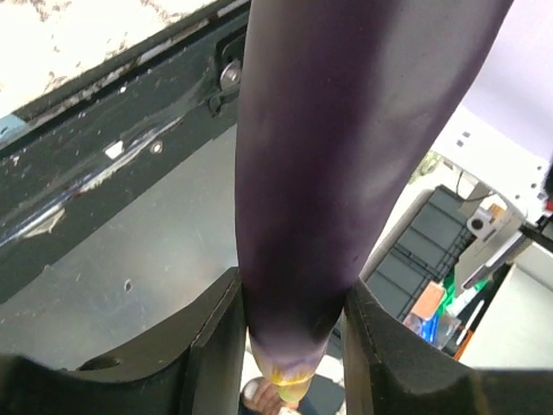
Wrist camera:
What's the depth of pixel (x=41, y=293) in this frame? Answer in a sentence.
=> Measured from the camera, pixel (x=41, y=293) is 403 millimetres away.
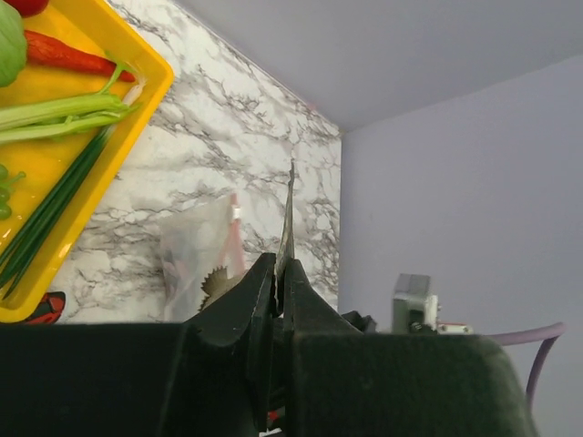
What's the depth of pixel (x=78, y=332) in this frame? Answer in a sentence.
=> Measured from the camera, pixel (x=78, y=332) is 34 millimetres away.
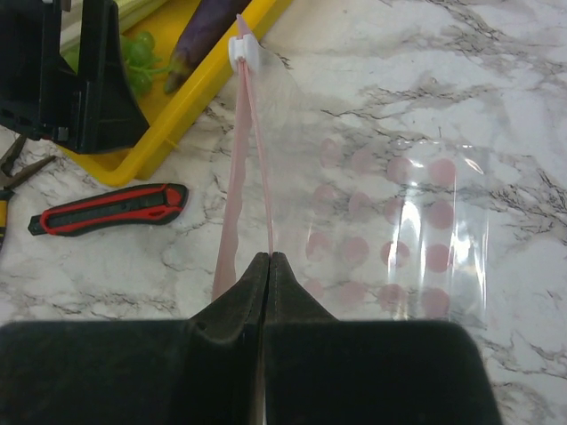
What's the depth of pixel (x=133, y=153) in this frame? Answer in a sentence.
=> Measured from the camera, pixel (x=133, y=153) is 290 millimetres away.
